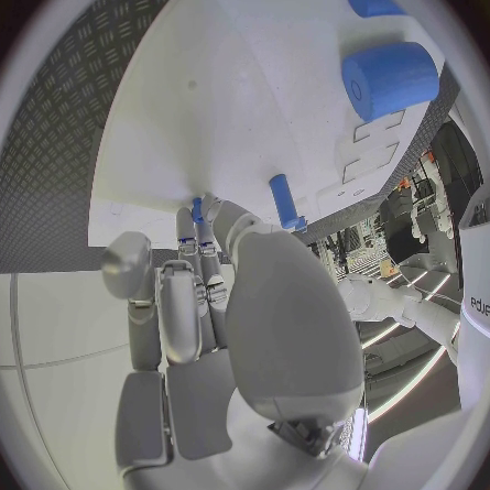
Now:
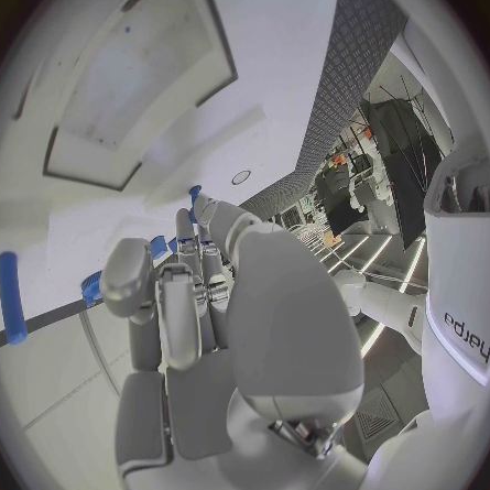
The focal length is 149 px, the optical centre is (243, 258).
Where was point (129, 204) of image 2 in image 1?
[317, 172]
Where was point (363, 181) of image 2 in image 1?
[426, 208]
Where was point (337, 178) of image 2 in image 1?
[400, 202]
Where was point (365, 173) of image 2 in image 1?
[427, 199]
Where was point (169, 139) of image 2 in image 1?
[361, 147]
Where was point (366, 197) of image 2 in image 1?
[427, 226]
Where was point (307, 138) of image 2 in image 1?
[398, 162]
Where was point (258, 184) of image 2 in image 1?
[363, 189]
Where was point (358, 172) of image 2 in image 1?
[421, 198]
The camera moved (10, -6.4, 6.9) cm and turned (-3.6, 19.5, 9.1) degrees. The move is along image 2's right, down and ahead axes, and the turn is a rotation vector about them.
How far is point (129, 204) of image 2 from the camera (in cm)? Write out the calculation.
In image 1: (317, 172)
Lens distortion: too large to triangulate
Depth ~ 8.7 cm
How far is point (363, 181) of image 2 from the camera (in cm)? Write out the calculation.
In image 1: (426, 208)
Lens distortion: too large to triangulate
Depth ~ 164.2 cm
